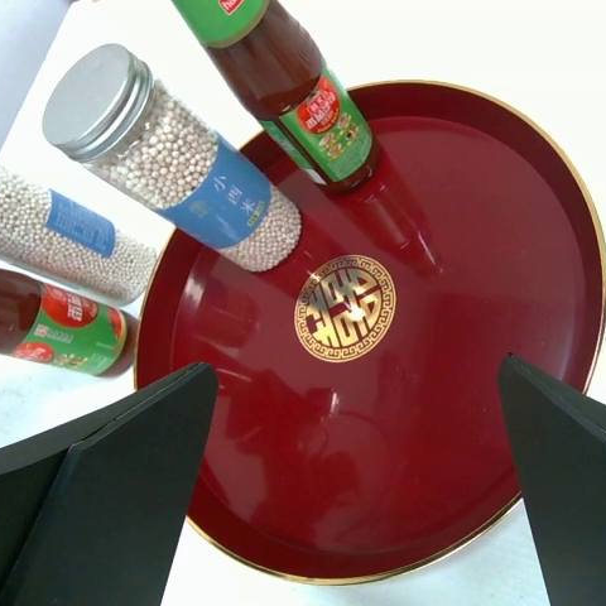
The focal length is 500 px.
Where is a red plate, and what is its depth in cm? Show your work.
Location: (522, 227)
Edge pixels: (232, 554), (502, 106)
Size in the image = √((502 − 232)² + (554 − 106)²) = 523 px
Real size ≈ 29.1 cm
Depth = focal length × real size ÷ size in the image = 500 × 29.1 ÷ 523 = 27.8 cm
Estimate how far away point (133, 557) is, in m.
0.097
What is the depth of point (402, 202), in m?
0.317
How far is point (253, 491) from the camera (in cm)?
29.4
